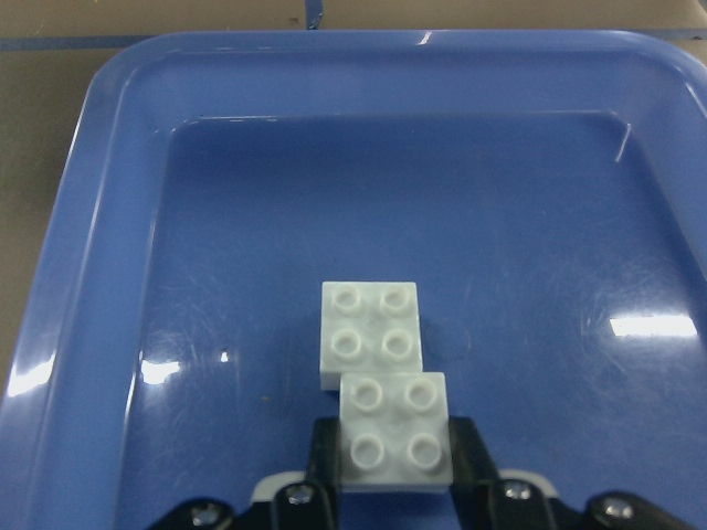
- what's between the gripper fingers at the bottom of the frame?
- a white toy building block
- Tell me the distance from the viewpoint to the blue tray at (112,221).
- Its depth is about 18.1 cm.
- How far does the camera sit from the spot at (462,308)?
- 19.0 cm, roughly.
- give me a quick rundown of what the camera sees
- A blue plastic tray sits on a brownish surface with some blue tape visible at the top. Two white toy bricks with four studs each are near the lower middle, the nearer one between black gripper fingers and overlapping the other in view. The rest of the tray is empty apart from light reflections and scuffs.
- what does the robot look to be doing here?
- stacking or picking up toy bricks
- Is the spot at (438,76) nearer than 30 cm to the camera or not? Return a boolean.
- True
